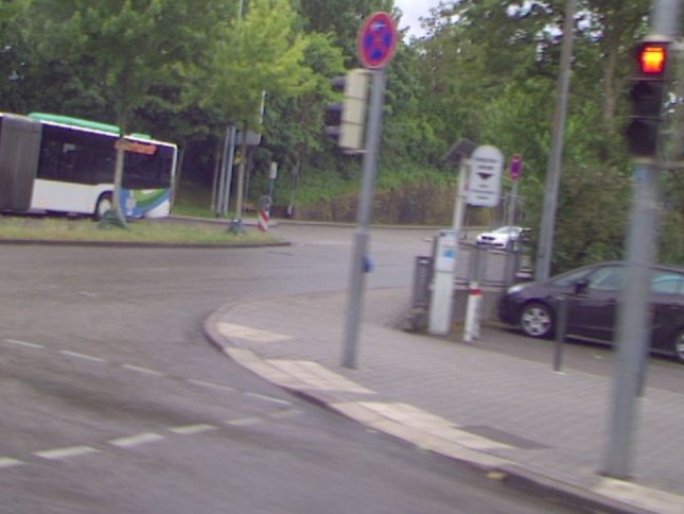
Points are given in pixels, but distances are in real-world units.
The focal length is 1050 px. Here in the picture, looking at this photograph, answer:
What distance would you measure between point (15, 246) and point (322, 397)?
13097mm

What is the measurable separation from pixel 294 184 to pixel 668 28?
60.5m

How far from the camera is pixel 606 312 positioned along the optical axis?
19364mm

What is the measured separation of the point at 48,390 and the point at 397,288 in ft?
46.7

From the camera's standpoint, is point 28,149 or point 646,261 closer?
point 646,261

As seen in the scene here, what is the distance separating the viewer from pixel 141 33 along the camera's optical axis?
23.9m

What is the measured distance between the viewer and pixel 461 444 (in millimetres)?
8477

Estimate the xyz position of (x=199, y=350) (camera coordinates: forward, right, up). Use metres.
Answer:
(11.48, -1.59, -1.00)

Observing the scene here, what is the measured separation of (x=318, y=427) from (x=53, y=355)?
3.04 metres

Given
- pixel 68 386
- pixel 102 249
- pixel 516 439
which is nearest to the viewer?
pixel 68 386

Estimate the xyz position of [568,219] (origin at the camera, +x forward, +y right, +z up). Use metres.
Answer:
(24.10, 5.07, 0.84)

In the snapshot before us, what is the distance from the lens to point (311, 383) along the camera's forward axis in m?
10.2

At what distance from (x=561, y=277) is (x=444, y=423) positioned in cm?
1488

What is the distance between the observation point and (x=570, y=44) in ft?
74.5

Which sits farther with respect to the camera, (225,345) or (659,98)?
(225,345)

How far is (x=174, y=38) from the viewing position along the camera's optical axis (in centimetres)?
2537

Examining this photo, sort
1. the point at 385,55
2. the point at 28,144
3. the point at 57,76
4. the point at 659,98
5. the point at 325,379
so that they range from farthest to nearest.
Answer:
the point at 57,76, the point at 28,144, the point at 385,55, the point at 325,379, the point at 659,98

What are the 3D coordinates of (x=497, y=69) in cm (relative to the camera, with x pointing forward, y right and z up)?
(2615, 380, 445)

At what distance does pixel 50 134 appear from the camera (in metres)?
30.9

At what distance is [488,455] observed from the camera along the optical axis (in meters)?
8.20

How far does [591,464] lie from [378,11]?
17.4ft

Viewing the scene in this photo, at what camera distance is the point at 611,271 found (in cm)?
2084

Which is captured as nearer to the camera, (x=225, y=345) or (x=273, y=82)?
(x=225, y=345)
